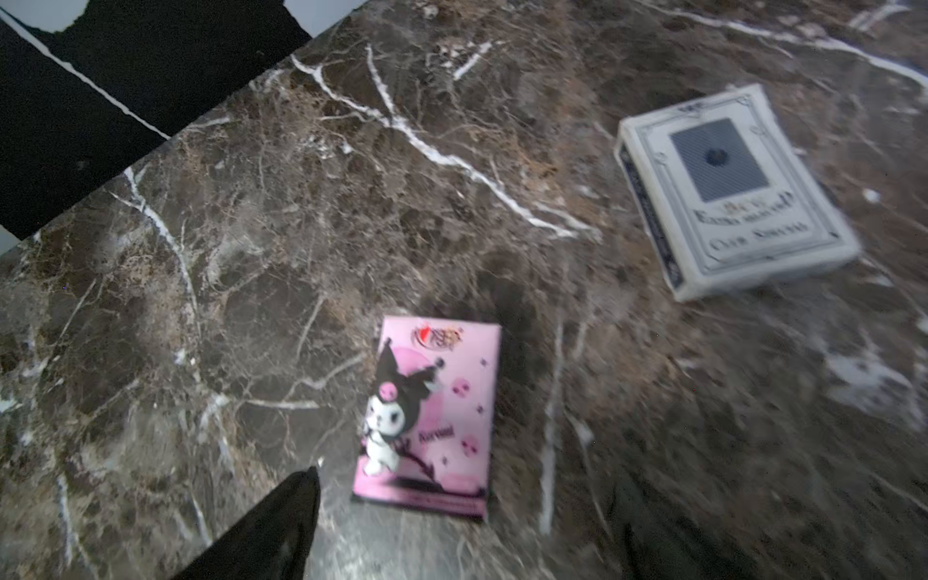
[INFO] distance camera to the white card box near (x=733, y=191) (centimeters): 14.5
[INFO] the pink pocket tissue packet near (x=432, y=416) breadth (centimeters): 5.2
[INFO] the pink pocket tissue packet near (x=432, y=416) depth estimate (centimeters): 13.0
